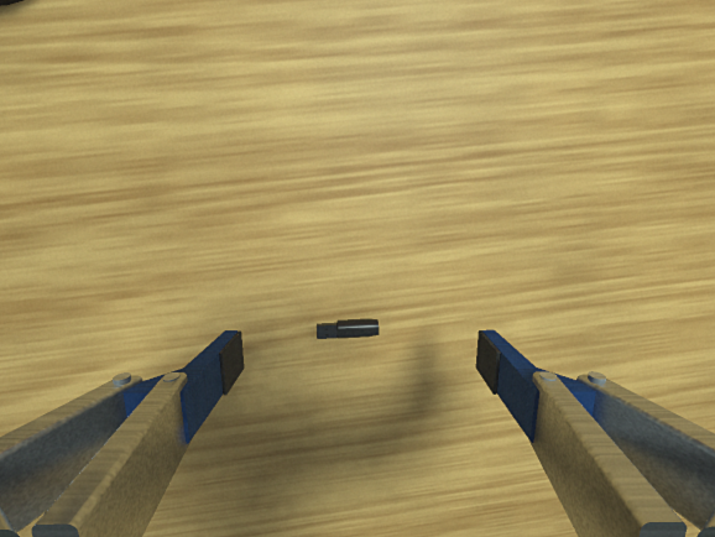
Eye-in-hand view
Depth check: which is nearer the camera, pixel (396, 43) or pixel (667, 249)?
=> pixel (396, 43)
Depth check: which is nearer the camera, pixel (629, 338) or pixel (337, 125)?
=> pixel (337, 125)
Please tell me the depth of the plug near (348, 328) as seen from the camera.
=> 193 mm
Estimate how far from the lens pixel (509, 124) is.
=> 185 mm
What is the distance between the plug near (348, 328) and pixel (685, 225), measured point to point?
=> 217 mm
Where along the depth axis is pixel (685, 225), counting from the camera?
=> 202 mm
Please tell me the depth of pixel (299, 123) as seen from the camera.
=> 179 mm
